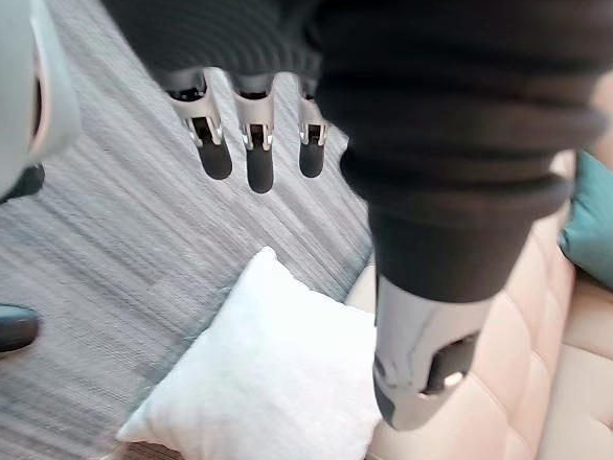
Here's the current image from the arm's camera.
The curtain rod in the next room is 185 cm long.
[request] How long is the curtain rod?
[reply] The curtain rod is 185 cm long.
[request] is the spot at 254,405 closer than 90 cm to the camera
Yes or no?
[reply] Yes.
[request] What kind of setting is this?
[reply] An indoor seating area
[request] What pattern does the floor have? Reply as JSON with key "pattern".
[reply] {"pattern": "striped"}
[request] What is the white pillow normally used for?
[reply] Resting or leaning on
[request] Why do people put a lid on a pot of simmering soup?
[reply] A lid keeps the heat and steam in so the soup cooks faster and loses less water.
[request] Please compare the spot at pixel 45,219 and the spot at pixel 342,292 and say which is nearer to the camera.
[reply] The spot at pixel 45,219.
[request] What distance is the spot at pixel 569,390 from the camera at, in cm?
[reply] 87.0 cm.
